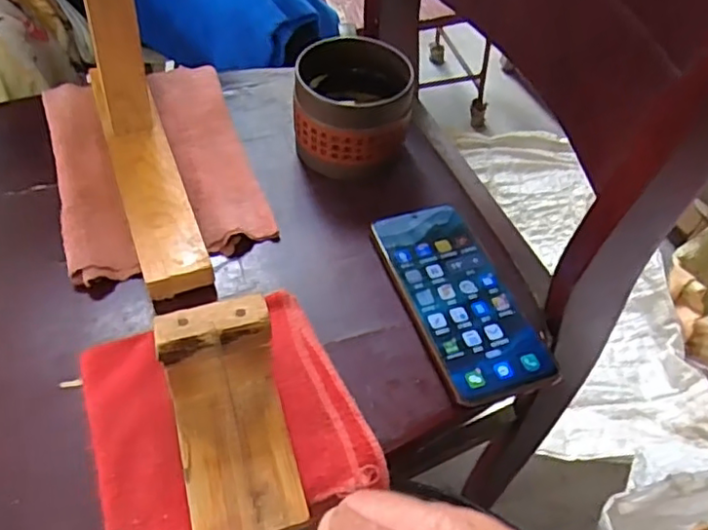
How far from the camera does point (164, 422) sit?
0.37 m

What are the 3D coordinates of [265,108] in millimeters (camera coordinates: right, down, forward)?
(-82, -145, 575)

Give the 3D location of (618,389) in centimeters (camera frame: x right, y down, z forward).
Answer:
(36.2, 17.0, 85.1)

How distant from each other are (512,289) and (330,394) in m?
0.16

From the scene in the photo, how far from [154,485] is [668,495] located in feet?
1.02

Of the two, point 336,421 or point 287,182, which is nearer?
point 336,421

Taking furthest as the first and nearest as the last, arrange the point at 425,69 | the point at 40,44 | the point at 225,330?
the point at 425,69 → the point at 40,44 → the point at 225,330

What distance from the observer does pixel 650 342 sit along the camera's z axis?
89.5 centimetres

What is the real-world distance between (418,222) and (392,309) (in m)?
0.07

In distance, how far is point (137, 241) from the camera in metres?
0.44

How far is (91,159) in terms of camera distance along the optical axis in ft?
1.67

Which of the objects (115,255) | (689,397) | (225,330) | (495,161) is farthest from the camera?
(495,161)

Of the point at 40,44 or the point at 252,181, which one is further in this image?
the point at 40,44

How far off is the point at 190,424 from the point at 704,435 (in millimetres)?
681

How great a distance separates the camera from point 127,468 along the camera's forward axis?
355mm

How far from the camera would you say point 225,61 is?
0.69 meters

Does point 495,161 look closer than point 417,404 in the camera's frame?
No

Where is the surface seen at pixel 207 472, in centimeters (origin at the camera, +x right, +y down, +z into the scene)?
(-8.1, 11.4, 34.2)

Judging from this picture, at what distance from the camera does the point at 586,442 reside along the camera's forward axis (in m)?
0.74

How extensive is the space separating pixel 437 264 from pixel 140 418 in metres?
0.23

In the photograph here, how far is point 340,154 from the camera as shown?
19.63 inches

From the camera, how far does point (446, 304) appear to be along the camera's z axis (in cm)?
43.8

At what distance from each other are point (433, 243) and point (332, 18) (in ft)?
1.16
